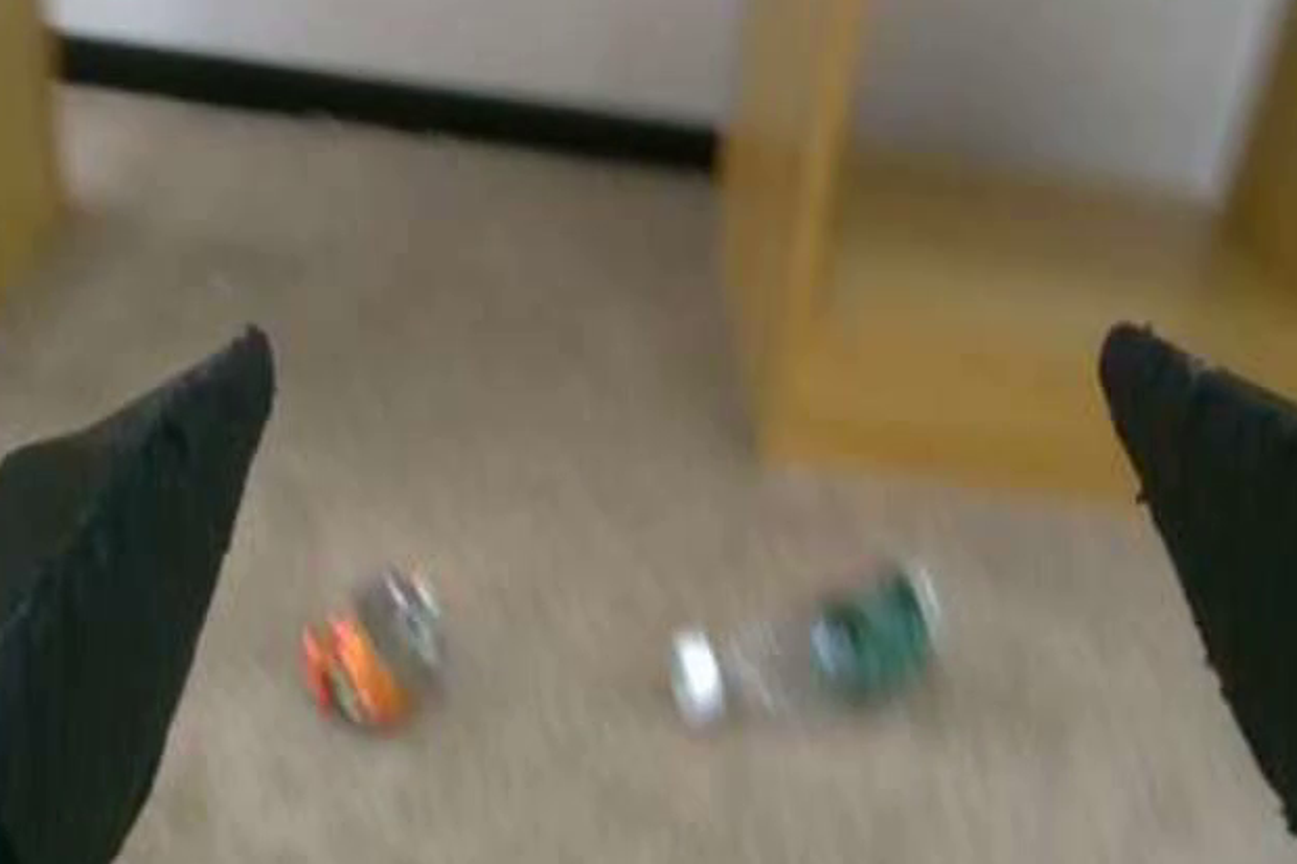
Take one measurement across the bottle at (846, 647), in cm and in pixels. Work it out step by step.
Real span ≈ 15.9 cm
Endpoints: (677, 699), (941, 618)
Span in the image = √((941 - 677)² + (699 - 618)²) = 276 px
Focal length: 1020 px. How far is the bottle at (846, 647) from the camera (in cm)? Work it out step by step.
Depth = focal length × real span / span in the image = 1020 × 15.9 / 276 = 58.8 cm
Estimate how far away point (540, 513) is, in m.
0.707
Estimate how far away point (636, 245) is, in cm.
103.8
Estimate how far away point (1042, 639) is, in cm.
67.2
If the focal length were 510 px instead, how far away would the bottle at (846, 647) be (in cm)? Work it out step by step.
Depth = focal length × real span / span in the image = 510 × 15.9 / 276 = 29.4 cm
